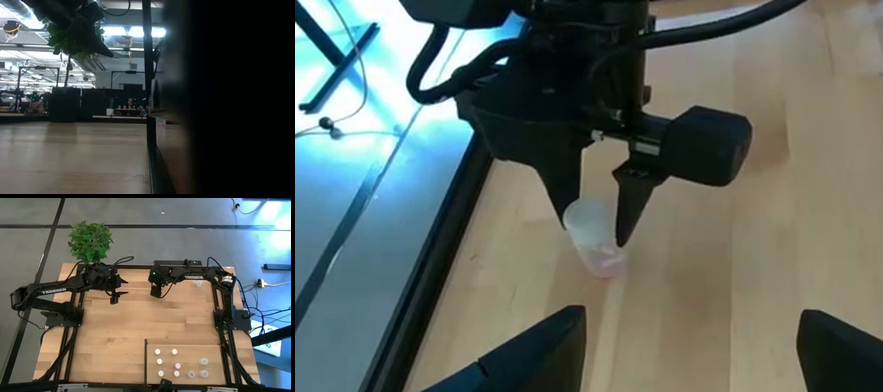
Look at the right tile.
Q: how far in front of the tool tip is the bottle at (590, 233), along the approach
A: 223 millimeters
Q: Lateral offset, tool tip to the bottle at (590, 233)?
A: Left: 55 millimeters
